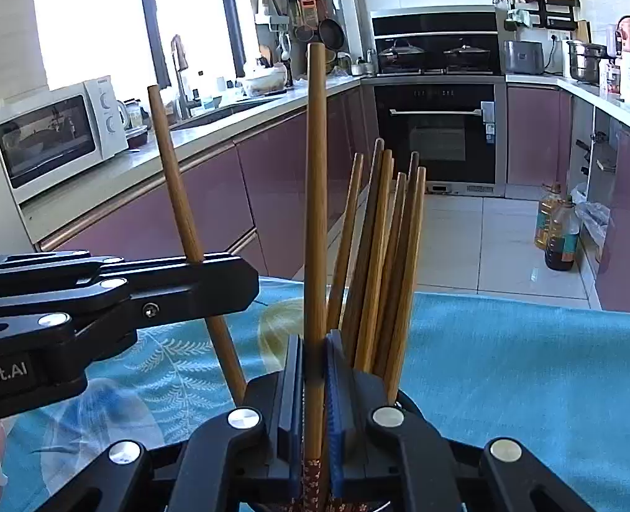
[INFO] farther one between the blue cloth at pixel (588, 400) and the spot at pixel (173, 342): The spot at pixel (173, 342).
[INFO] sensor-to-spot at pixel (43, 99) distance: 28.0 inches.
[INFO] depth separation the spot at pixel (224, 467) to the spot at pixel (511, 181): 81.8 inches.
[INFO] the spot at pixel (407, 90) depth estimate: 83.9 inches.
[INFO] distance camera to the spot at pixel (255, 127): 50.5 inches.
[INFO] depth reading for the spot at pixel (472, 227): 77.6 inches.
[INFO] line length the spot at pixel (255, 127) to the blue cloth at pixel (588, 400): 50.0 inches.
